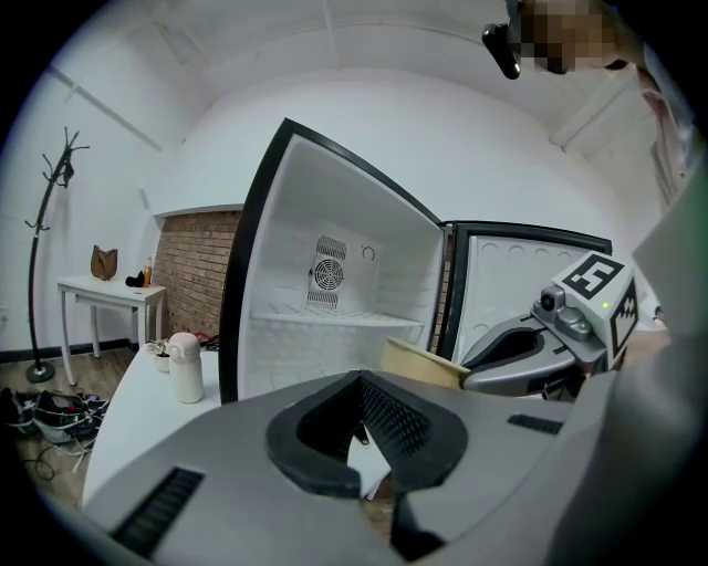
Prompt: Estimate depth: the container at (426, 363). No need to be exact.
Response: 148 mm

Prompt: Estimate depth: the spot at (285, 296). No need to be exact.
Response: 380 mm

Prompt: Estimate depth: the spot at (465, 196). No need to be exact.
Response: 691 mm

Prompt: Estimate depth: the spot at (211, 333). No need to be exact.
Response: 924 mm

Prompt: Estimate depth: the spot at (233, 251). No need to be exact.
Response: 148 mm

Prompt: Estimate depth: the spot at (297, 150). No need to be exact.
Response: 184 mm

